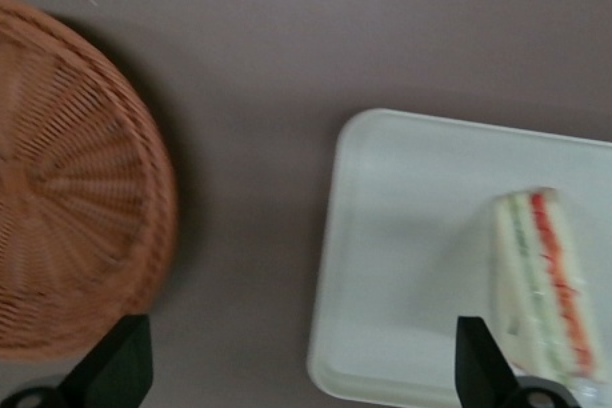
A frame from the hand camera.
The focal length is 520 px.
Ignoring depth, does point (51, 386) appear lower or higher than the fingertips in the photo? lower
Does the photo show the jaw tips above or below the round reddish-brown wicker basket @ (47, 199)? below
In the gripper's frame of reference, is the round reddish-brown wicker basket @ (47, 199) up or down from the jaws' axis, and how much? 2.8 centimeters down
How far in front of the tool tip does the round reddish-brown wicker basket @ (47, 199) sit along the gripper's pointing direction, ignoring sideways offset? about 26.7 centimeters
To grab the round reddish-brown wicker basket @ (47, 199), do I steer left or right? left
